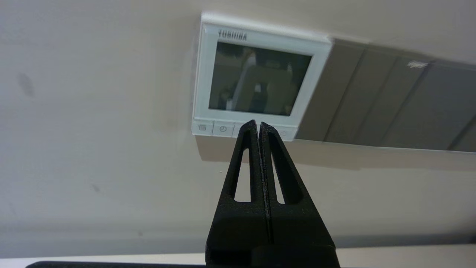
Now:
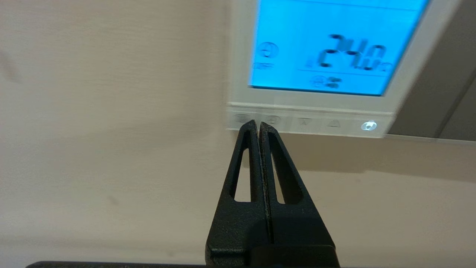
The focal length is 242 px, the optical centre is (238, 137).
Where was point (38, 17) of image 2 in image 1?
[61, 55]
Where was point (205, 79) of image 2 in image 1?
[177, 100]
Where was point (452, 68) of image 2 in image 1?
[327, 101]
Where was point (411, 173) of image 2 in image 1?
[317, 164]
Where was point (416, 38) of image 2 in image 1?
[304, 84]
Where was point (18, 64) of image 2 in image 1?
[38, 85]
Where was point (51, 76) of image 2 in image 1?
[62, 94]
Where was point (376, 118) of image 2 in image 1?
[287, 129]
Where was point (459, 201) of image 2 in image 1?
[349, 184]
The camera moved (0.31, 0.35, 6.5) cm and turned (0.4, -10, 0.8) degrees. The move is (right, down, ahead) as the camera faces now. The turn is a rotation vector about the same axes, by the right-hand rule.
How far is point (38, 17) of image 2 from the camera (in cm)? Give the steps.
In image 1: (61, 55)
Lens distortion: small
Without the rotation = (61, 55) rotated by (-0.4, 10, -0.8) degrees = (118, 67)
Parallax in x = 118 - 38 = 80 px
Pixels from centre = 118 - 238 = -120 px
Depth = (focal length × move right - pixels from centre × move ahead) / parallax = (242 × 0.31 - (-120) × 6.5) / 80 = (75.02 - (-780)) / 80 = 855.02 / 80 = 10.7 cm
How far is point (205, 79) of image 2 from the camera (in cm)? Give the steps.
In image 1: (177, 100)
Lens distortion: small
Without the rotation = (177, 100) rotated by (-0.4, 10, -0.8) degrees = (220, 103)
Parallax in y = 103 - 79 = 24 px
Pixels from centre = 103 - 137 = -34 px
Depth = (focal length × move down - pixels from centre × move ahead) / parallax = (242 × 0.35 - (-34) × 6.5) / 24 = (84.7 - (-221)) / 24 = 305.7 / 24 = 12.7 cm
